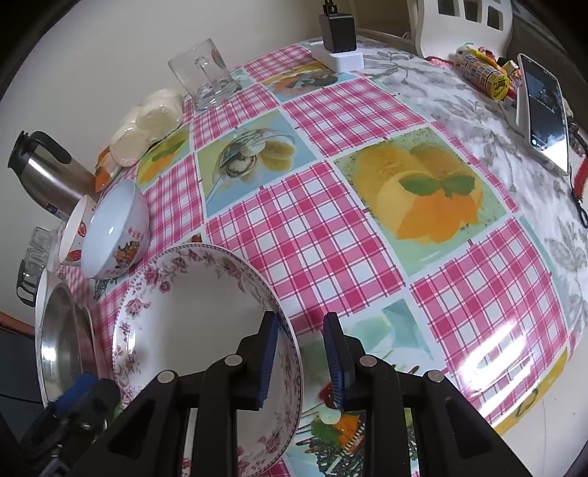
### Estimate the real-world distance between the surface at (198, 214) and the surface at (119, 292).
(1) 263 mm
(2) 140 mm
2

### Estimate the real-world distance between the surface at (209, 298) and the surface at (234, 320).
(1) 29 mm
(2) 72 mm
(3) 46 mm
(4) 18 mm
1

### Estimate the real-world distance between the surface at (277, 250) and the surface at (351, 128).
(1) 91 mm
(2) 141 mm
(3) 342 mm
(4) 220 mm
2

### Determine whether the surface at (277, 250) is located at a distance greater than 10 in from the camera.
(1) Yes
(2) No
2

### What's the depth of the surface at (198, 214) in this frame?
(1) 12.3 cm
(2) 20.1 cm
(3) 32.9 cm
2

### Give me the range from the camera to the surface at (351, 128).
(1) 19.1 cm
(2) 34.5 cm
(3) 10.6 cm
1

